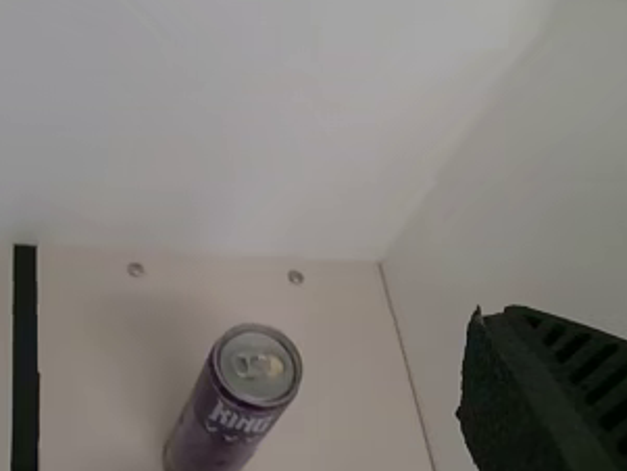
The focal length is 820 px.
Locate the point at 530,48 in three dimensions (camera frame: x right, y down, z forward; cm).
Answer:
(14.6, -12.6, 57.6)

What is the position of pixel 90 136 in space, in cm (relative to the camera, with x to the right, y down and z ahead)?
(-15.7, -6.9, 56.8)

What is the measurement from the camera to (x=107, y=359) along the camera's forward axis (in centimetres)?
60.9

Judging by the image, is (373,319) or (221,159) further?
(373,319)

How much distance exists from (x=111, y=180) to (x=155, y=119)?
0.069 metres

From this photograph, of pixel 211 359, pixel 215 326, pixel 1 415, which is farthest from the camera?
pixel 215 326

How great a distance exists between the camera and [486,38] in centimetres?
56.6

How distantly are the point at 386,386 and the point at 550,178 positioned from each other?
0.748 feet

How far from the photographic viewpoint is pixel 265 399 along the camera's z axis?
463 millimetres

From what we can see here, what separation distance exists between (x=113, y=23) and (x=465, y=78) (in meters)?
0.249

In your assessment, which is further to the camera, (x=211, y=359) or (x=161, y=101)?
(x=161, y=101)

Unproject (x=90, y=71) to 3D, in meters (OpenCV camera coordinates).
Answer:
(-0.144, -0.105, 0.522)

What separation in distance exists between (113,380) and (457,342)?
264mm

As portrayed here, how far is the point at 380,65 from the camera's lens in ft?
1.862

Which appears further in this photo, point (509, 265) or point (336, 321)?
point (336, 321)

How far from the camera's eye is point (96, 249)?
666 mm

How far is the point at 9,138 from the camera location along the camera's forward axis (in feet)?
1.820

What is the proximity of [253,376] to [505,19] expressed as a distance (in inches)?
11.26

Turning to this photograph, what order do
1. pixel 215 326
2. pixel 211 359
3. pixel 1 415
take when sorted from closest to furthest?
pixel 211 359
pixel 1 415
pixel 215 326

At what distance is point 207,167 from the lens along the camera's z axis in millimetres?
618

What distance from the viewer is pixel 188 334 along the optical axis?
2.121ft

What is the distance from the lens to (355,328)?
0.708 metres

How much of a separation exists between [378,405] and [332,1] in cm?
32.3
